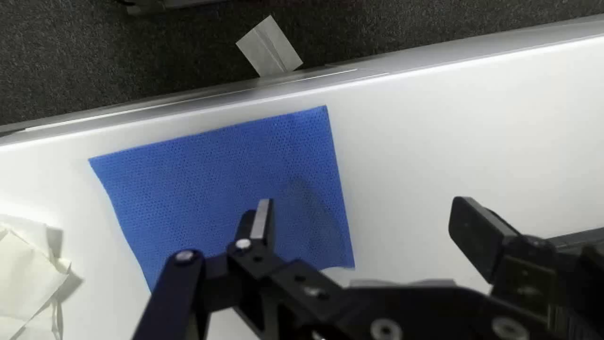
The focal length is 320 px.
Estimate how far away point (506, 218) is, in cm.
37.9
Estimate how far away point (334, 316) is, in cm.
7.6
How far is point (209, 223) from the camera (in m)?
0.360
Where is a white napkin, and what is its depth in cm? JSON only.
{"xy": [34, 273], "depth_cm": 37.7}
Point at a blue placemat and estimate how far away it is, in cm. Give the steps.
Position in the image: (183, 183)
Edges: (120, 225), (340, 186)
Apparent span = √((340 - 120)² + (225 - 186)²) = 223 px
Real span ≈ 24.5 cm
Distance from the camera = focal length × real span / apparent span = 320 × 24.5 / 223 = 35.2 cm
